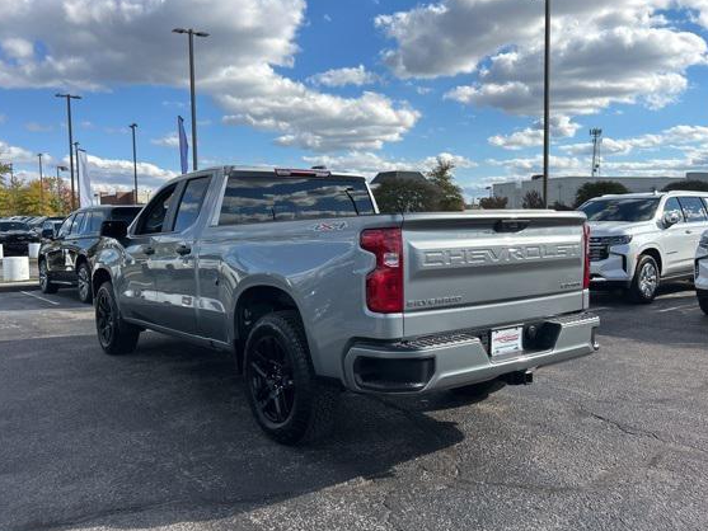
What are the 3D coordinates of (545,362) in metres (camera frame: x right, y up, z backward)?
(1.24, -0.63, -4.23)

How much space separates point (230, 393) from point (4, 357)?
11.0ft

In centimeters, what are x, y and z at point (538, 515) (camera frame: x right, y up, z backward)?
(93, -127, -332)

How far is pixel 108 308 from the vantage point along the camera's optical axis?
23.5 feet

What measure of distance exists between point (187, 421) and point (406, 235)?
245 cm

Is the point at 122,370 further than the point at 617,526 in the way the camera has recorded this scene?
Yes

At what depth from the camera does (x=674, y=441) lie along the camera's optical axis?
4.34m

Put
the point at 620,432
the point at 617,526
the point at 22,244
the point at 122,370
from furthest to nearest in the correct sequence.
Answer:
the point at 22,244
the point at 122,370
the point at 620,432
the point at 617,526

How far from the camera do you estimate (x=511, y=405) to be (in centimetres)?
514

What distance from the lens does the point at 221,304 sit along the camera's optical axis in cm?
494

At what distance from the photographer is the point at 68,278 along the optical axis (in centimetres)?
1271

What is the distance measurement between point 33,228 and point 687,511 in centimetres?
3393

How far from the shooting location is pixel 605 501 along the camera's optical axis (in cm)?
347

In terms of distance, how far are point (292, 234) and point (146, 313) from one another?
276cm

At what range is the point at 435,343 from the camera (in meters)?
3.64

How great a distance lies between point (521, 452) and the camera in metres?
4.14

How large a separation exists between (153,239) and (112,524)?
127 inches

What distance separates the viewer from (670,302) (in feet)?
36.2

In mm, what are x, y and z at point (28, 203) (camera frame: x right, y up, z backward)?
(-36088, 6830, -70283)

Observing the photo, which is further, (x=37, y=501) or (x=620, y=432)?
(x=620, y=432)

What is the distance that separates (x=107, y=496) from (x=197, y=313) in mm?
1947

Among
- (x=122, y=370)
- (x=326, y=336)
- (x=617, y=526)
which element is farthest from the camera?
(x=122, y=370)
